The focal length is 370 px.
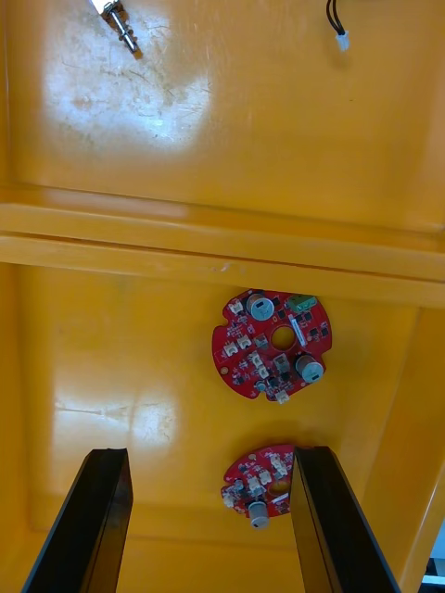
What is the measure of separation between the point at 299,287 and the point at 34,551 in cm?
33.4

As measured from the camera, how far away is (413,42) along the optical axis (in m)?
0.222

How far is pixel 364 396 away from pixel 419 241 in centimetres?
13.7

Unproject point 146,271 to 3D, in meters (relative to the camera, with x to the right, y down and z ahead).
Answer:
(-0.037, -0.009, 0.197)

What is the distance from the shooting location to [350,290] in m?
0.201

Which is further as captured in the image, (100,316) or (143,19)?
(100,316)

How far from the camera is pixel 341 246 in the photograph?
19.4cm

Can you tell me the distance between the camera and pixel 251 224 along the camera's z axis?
21.1 centimetres

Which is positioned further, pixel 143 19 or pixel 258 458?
pixel 258 458

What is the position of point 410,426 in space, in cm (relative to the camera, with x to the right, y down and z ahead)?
(14.9, 10.6, 27.4)

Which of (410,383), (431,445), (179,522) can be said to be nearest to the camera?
(431,445)

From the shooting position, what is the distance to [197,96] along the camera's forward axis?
0.757ft

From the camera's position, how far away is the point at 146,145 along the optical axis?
9.41 inches

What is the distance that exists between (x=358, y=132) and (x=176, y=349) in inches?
7.84

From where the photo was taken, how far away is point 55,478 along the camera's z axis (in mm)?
317

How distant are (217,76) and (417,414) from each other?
274 millimetres

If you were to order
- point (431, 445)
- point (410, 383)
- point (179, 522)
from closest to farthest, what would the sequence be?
point (431, 445)
point (410, 383)
point (179, 522)

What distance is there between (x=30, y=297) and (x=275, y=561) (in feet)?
1.053

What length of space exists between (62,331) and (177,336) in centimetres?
8.7

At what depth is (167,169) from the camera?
0.798 feet

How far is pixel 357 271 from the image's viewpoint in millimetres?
200

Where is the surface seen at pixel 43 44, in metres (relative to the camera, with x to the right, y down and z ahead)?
(-0.105, -0.149, 0.221)
